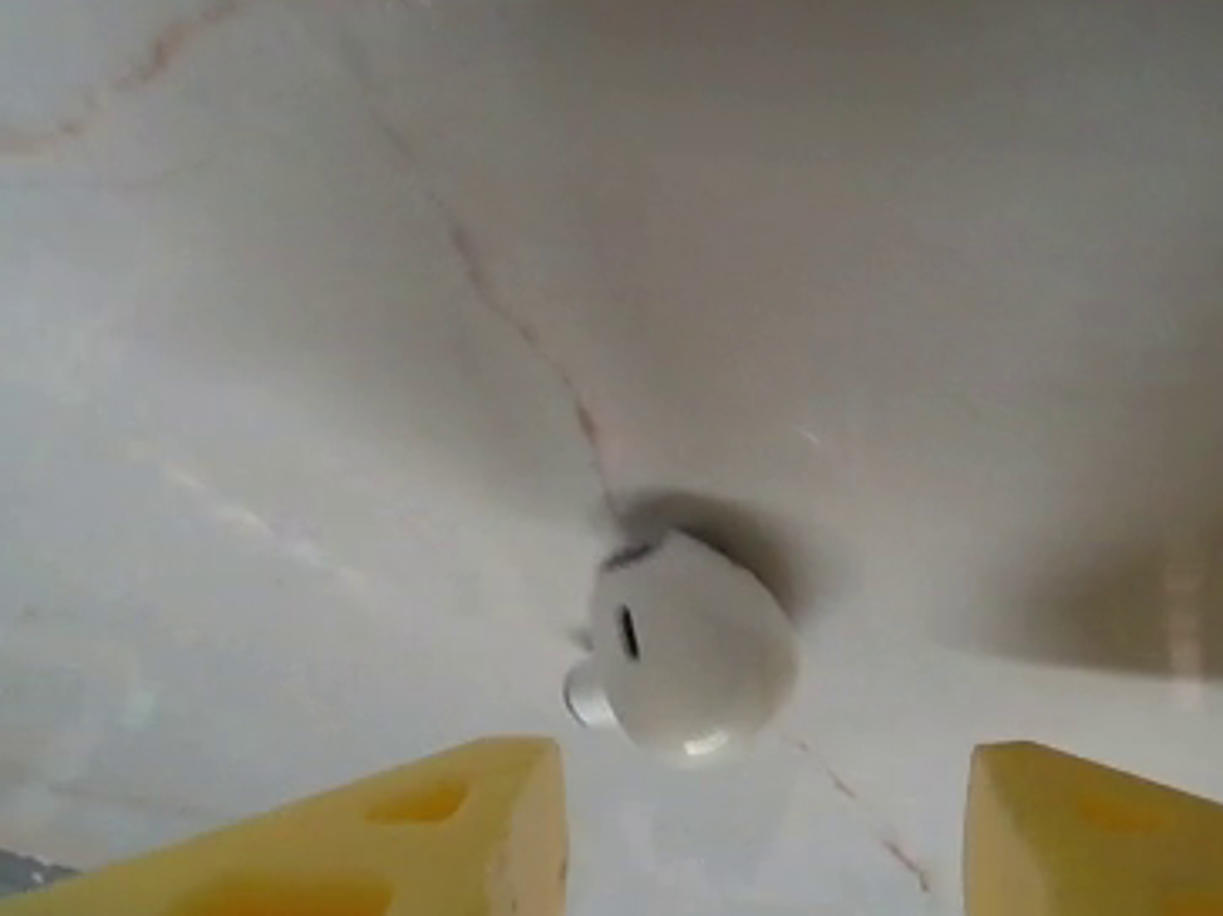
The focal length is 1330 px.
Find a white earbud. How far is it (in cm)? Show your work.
Pixel: (692, 665)
Endpoints: (589, 608), (783, 696)
Size in the image = sqrt((783 - 589)^2 + (696 - 608)^2) = 213 px
Actual size: about 1.5 cm
Depth = focal length * actual size / size in the image = 1330 * 1.5 / 213 = 9.4 cm
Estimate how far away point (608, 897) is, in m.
0.18
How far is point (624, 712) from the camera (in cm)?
9.3
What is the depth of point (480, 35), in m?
0.06
